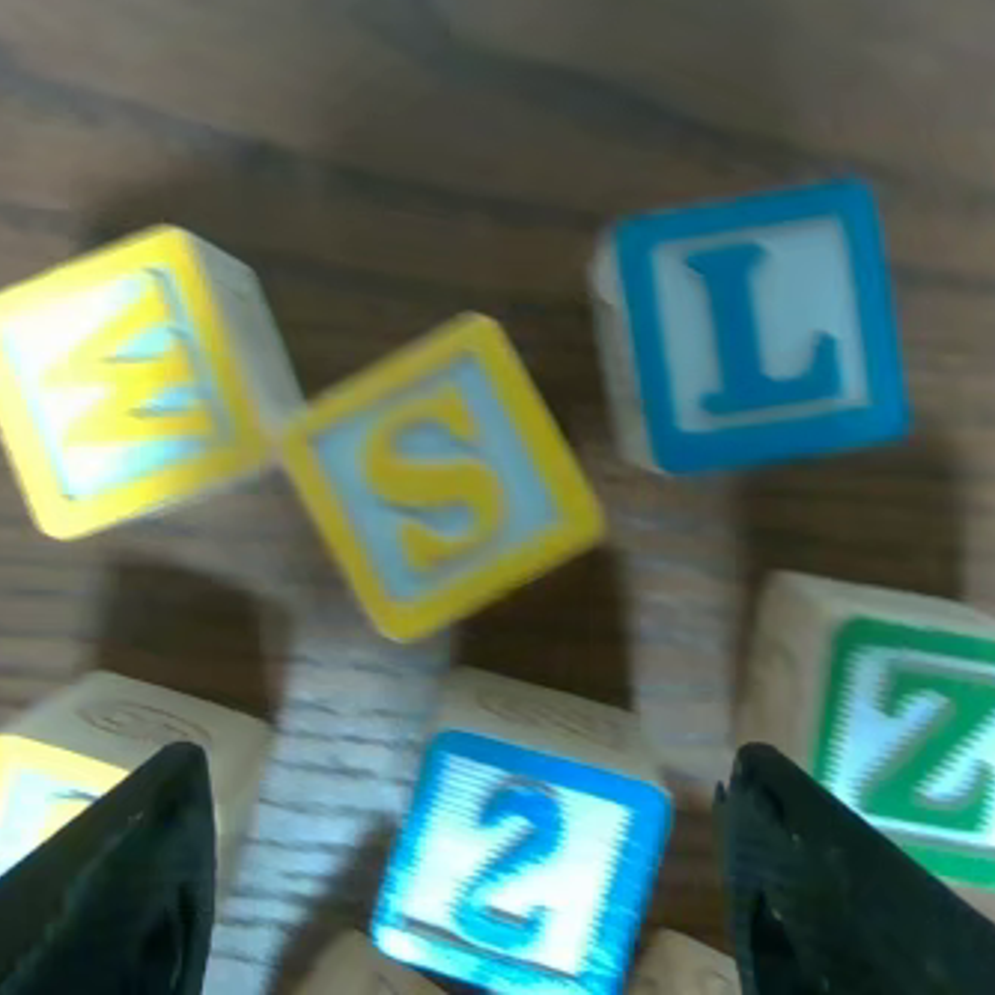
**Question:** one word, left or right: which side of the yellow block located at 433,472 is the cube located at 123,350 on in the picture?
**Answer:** left

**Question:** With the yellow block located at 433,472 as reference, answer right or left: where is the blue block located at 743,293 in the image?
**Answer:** right

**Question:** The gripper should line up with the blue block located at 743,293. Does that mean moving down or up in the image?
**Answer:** up

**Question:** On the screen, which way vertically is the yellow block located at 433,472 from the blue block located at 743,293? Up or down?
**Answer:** down

